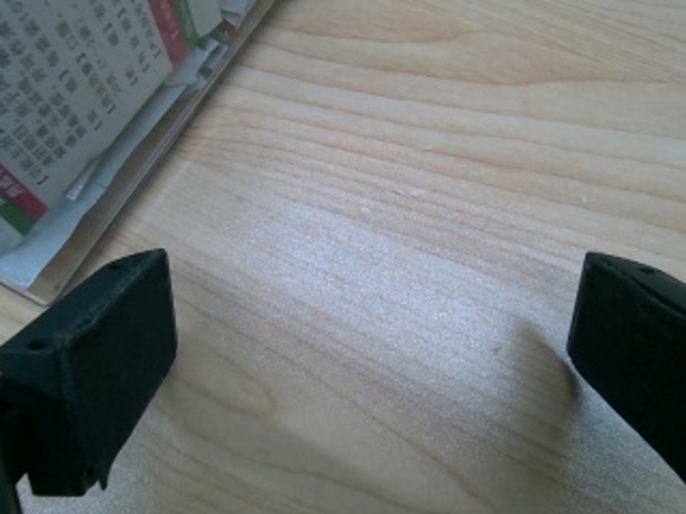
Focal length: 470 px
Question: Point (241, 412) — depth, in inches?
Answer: About 3.7 in from the camera.

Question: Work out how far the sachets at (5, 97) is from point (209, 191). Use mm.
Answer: Best guess: 51 mm.

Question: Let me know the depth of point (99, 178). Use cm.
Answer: Looks like 10.1 cm.

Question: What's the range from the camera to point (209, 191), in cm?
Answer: 11.9 cm.

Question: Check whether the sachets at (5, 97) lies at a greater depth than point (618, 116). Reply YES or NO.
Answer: NO.

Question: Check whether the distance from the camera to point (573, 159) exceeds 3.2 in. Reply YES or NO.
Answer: YES.

